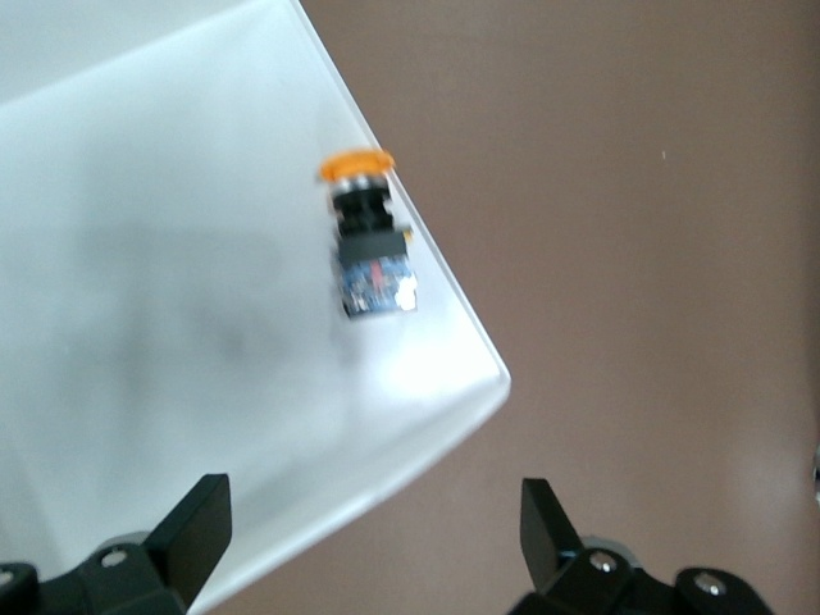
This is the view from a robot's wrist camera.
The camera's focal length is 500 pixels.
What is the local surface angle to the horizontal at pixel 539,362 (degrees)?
about 0 degrees
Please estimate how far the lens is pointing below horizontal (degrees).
about 83 degrees
